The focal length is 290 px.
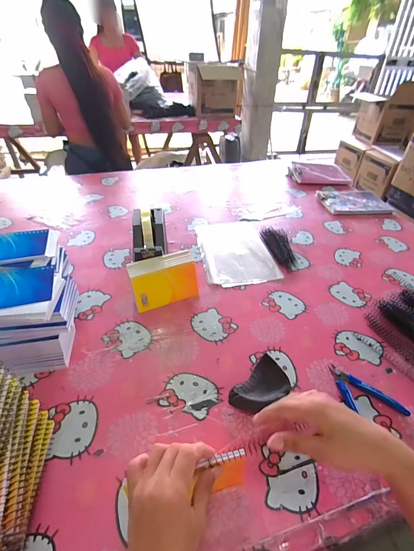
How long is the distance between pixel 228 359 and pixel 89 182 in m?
0.91

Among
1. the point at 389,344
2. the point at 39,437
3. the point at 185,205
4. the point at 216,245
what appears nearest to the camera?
the point at 39,437

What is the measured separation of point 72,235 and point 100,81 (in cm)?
111.6

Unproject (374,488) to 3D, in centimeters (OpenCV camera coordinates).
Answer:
(21.1, 27.0, 35.5)

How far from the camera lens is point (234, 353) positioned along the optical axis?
1.684ft

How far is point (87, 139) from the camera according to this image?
1623 millimetres

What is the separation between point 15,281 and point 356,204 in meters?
1.00

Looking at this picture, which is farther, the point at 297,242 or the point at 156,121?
the point at 156,121

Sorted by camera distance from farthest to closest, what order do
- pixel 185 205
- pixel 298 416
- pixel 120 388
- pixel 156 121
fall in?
pixel 156 121 → pixel 185 205 → pixel 120 388 → pixel 298 416

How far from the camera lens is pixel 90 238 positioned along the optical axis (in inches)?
31.13

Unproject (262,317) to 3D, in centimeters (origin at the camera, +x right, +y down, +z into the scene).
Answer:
(11.2, 8.5, 57.9)

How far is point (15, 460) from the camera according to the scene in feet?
0.99

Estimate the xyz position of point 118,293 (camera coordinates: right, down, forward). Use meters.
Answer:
(-0.187, 0.039, 0.623)

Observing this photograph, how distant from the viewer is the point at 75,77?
1409 millimetres

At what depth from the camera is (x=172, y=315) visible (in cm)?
57.8

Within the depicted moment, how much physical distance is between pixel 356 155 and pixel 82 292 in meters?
2.24

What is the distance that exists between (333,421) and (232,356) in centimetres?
23.9

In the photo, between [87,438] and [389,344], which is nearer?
[87,438]

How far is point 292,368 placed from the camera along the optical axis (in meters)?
0.49

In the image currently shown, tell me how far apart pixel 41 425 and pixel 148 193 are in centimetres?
83.2

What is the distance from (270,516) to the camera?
338 mm

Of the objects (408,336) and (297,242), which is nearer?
(408,336)

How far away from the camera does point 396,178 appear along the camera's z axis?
1.77 m
